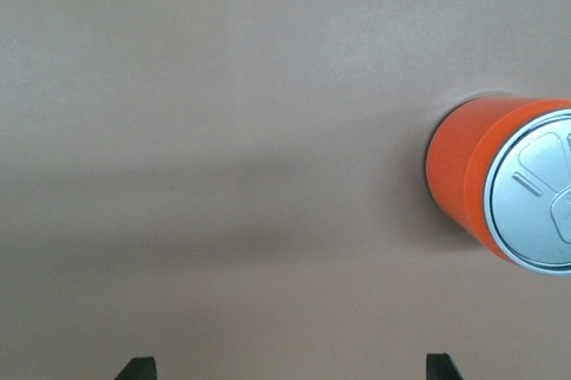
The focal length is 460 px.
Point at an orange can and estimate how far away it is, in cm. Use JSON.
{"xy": [546, 178], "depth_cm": 43.3}
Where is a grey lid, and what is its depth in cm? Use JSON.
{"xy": [570, 181], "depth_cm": 43.4}
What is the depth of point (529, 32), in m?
0.59
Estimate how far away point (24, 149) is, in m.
0.63
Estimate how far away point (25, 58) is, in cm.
59.8
